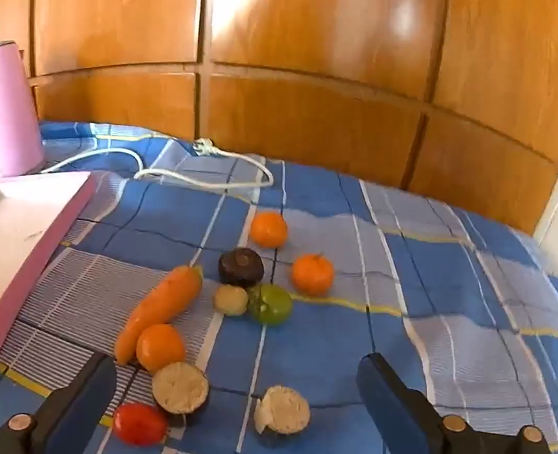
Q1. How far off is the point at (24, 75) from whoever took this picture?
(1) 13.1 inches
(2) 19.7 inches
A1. 1

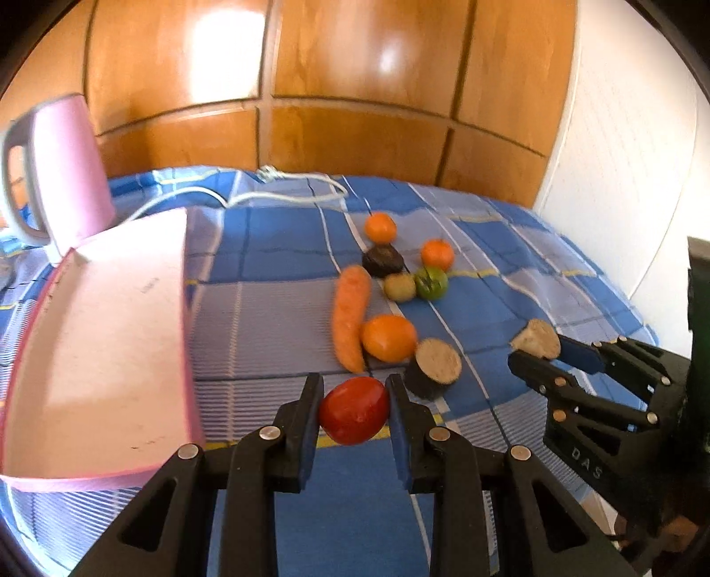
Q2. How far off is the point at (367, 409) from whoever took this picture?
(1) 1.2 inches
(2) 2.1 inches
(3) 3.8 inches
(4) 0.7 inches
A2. 3

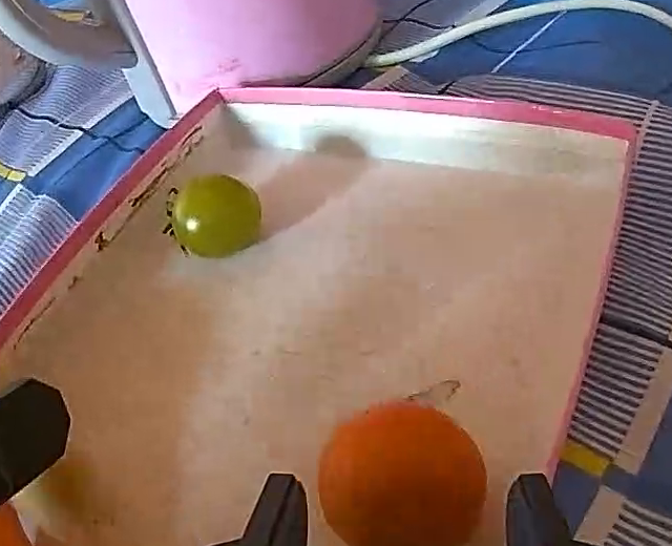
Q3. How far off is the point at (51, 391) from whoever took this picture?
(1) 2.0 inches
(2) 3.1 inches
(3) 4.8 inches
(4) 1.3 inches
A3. 3

